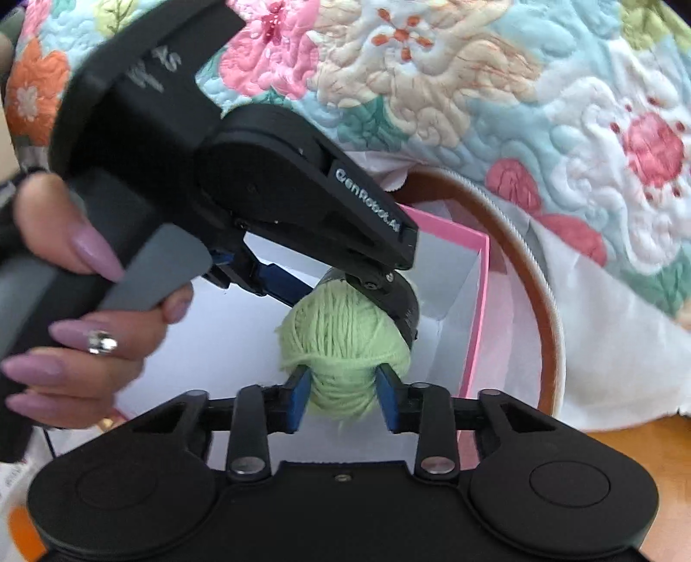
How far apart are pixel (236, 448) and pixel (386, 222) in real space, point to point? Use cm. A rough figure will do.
8 cm or so.
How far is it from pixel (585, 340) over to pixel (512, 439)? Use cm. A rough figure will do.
I'd say 19 cm.
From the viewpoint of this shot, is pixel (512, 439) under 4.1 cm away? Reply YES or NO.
NO
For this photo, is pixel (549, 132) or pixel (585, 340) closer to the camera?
Pretty sure it's pixel (549, 132).
